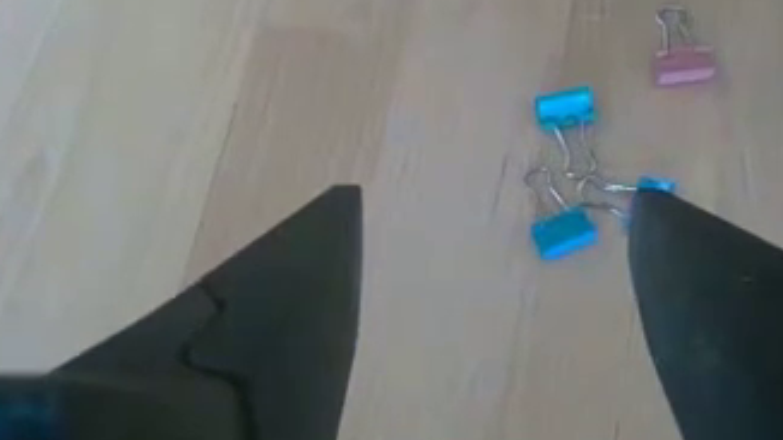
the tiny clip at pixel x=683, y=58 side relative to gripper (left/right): right
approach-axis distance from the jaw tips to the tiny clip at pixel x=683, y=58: 12.4 centimetres
